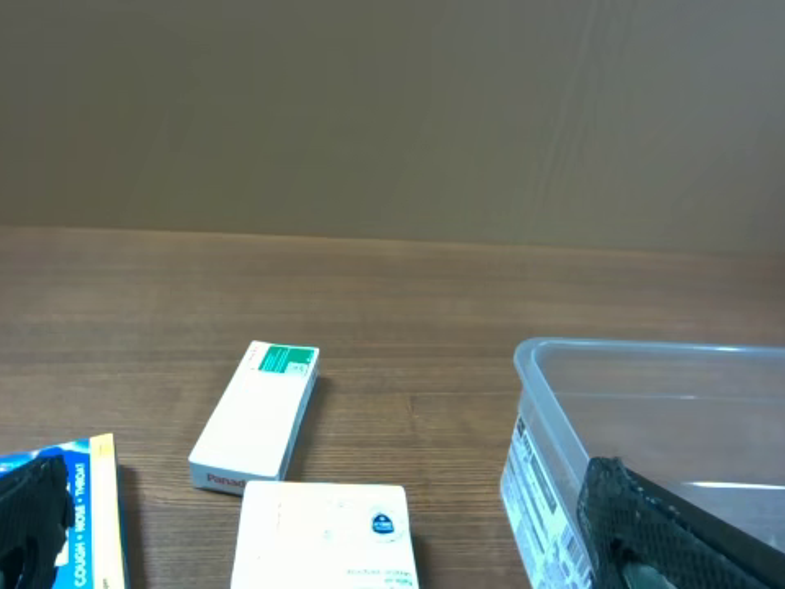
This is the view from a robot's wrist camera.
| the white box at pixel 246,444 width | 5.3 centimetres |
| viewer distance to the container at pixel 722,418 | 29.7 centimetres |
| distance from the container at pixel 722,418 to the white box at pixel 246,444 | 26.9 centimetres |
